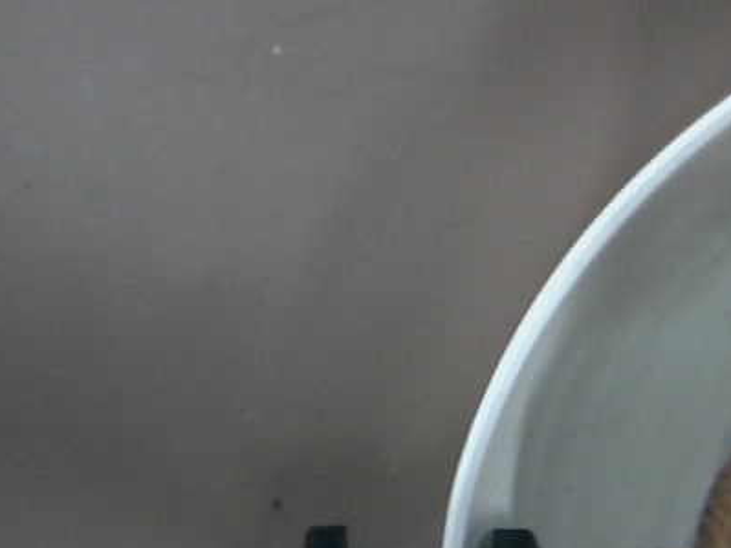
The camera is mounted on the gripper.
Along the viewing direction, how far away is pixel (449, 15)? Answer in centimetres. 15 centimetres.
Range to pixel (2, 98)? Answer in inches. 6 inches.
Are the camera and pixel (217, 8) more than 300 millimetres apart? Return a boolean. False
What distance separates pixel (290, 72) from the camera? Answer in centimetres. 15 centimetres.
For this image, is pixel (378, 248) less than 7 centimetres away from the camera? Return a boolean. False
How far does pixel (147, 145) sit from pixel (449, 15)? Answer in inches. 2 inches.
